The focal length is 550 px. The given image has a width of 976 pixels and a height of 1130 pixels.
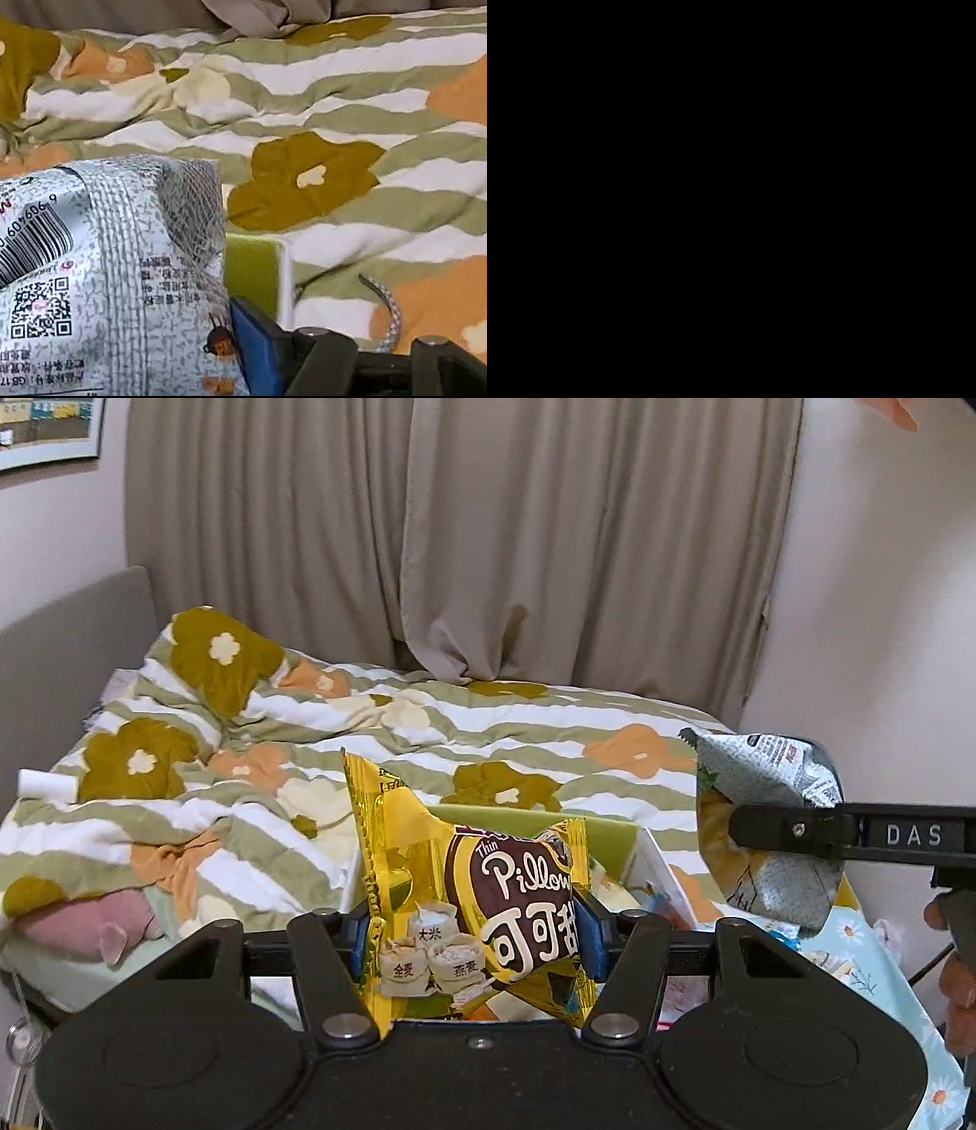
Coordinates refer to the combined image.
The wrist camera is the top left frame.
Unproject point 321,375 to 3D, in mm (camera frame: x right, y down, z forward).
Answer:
(13, 28, 84)

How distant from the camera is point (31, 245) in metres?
0.11

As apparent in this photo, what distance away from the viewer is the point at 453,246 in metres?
0.70

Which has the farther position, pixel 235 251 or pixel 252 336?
pixel 235 251

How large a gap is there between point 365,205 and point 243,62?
1.623ft

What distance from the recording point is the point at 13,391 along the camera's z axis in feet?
0.32

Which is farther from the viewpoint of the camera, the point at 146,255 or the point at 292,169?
the point at 292,169

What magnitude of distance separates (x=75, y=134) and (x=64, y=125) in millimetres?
33

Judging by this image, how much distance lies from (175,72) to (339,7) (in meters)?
0.48

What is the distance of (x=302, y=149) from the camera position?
90.9 cm

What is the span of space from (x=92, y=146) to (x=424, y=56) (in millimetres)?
680

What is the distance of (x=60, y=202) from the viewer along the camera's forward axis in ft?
0.38

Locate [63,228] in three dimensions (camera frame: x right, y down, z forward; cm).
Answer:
(-3.9, 0.7, 11.4)

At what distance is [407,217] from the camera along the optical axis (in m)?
0.73

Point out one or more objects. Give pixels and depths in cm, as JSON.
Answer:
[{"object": "grey-white snack pouch", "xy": [100, 298], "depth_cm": 10.7}]

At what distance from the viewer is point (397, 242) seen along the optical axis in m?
0.72

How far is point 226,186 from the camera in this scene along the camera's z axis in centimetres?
89.5

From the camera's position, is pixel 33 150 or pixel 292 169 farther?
pixel 33 150
